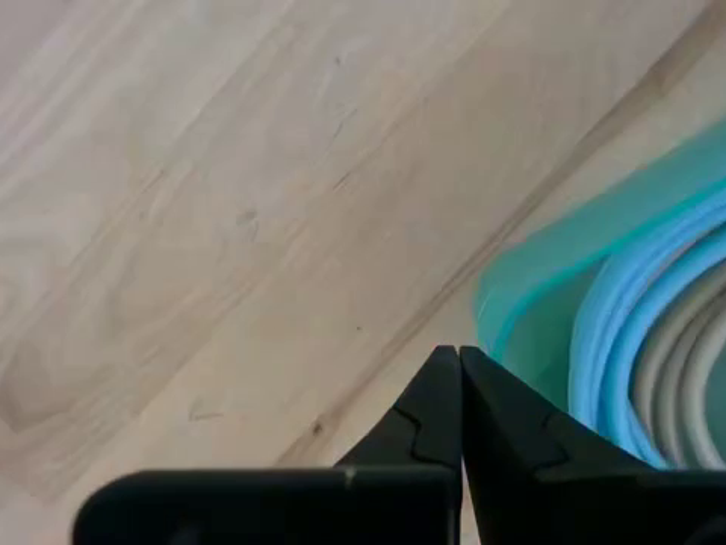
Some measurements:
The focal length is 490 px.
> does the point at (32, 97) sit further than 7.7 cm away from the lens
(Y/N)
Y
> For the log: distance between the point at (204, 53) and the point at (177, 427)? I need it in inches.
4.8 in
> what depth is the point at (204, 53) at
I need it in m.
0.152 m
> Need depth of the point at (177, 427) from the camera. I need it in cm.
17.5 cm
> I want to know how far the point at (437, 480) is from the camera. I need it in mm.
35 mm
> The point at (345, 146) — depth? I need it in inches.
6.1 in
